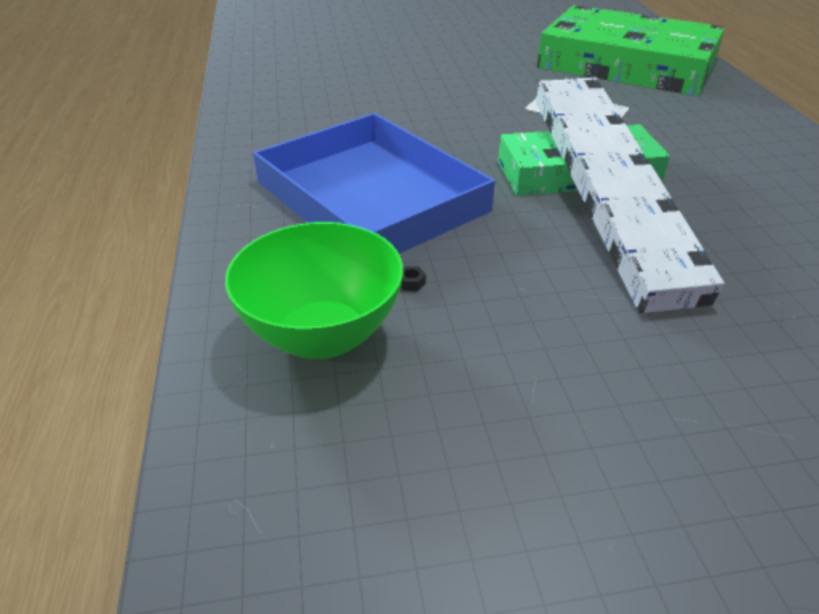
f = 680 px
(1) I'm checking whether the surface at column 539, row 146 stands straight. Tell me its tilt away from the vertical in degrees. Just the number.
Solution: 90
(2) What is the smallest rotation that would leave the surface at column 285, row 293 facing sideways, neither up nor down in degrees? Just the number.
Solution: 38
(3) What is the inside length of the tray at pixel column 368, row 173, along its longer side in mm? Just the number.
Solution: 146
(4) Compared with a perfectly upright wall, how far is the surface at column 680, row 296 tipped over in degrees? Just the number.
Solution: 9
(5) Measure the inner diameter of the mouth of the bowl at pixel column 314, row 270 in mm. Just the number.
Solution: 94
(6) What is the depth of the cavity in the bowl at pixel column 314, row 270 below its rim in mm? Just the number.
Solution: 43
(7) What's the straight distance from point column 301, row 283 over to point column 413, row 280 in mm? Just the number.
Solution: 71
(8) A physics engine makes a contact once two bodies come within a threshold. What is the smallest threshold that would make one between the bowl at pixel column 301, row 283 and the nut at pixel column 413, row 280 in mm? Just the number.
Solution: 28
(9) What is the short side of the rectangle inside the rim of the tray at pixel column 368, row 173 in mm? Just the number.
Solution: 114
